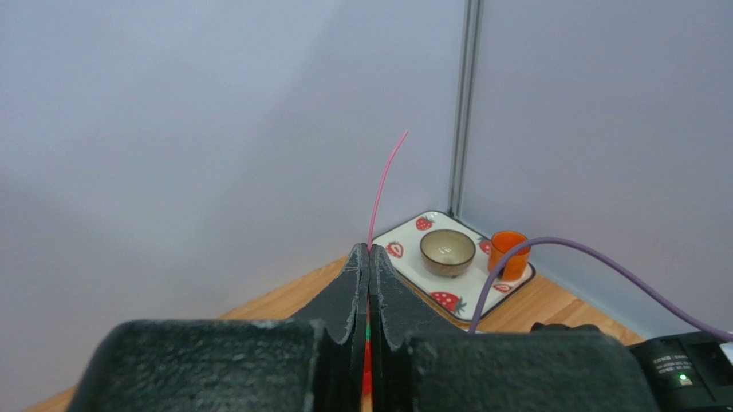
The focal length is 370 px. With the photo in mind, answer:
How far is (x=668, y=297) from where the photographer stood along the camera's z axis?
2.386 feet

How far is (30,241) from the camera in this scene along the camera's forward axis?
0.546m

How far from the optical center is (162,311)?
72.6 centimetres

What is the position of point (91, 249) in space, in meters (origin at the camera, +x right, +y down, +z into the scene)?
(-0.458, 0.066, 0.600)

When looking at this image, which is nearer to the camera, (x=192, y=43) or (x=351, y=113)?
(x=192, y=43)

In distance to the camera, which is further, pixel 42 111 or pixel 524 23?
pixel 524 23

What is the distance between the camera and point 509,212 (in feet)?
3.217

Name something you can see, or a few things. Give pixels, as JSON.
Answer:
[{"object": "pink cable", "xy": [381, 185]}]

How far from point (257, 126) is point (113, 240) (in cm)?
30.8

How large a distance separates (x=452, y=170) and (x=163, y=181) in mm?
742

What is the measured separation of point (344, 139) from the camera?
0.805 m

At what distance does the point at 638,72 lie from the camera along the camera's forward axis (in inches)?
25.49

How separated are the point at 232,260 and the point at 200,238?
90 millimetres

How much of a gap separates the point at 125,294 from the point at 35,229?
18.2 cm

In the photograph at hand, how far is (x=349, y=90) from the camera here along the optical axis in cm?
75.7

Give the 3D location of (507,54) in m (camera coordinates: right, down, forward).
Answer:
(0.307, -0.351, 0.837)

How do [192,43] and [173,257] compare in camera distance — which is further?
[173,257]

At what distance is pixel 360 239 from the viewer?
97.6cm
